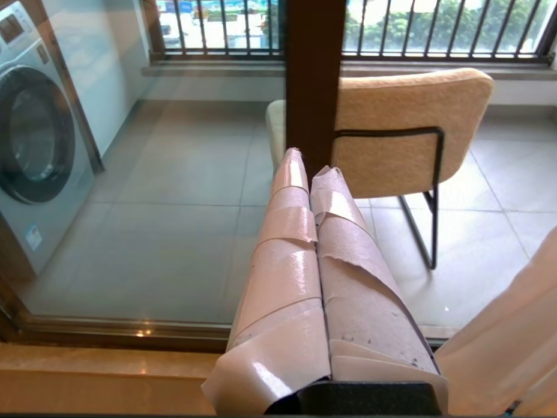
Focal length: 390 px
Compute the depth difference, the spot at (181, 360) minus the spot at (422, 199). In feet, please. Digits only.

-2.1

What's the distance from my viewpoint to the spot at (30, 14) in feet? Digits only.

2.2

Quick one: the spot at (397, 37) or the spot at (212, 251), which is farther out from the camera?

spot at (397, 37)

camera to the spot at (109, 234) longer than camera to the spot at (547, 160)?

Nope

